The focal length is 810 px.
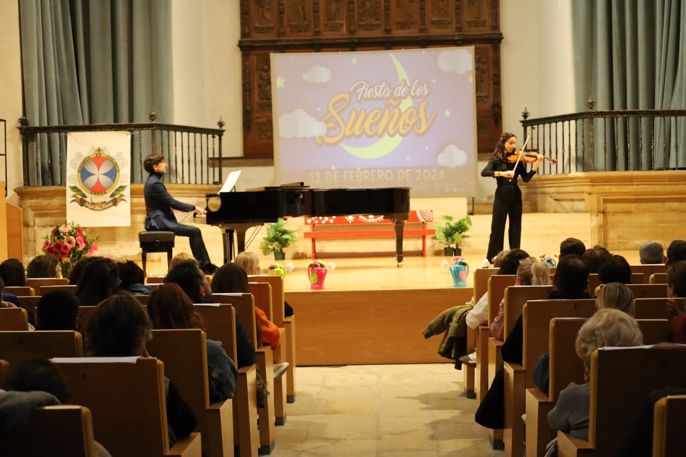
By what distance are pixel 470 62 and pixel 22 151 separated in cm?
608

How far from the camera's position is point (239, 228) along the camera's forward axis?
7215 millimetres

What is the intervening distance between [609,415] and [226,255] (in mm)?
5565

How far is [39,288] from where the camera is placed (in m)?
4.07

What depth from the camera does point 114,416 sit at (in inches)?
84.0

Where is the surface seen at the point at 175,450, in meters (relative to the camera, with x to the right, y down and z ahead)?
(-0.47, 0.62, 2.27)

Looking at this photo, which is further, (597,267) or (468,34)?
(468,34)

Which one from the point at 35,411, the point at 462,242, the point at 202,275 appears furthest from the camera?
the point at 462,242

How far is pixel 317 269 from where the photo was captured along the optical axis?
5.86 m

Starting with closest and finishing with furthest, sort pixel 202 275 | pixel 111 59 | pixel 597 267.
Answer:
pixel 202 275 → pixel 597 267 → pixel 111 59

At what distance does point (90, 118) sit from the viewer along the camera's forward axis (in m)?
12.0

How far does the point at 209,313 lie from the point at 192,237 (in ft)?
15.3

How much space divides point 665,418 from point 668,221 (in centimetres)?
931

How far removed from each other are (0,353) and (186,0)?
10.9m

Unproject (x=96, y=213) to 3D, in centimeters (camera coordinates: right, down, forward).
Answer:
(-295, -19, 975)

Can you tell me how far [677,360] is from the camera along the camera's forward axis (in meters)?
2.14

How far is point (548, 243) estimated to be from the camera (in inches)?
398

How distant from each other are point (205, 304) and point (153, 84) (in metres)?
9.46

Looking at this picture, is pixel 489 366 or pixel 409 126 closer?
pixel 489 366

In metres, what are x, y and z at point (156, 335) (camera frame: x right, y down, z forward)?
(-0.59, 0.34, 2.58)

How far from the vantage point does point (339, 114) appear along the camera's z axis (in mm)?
11578

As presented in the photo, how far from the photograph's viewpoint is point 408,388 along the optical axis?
16.0 feet

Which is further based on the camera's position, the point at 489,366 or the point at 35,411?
the point at 489,366
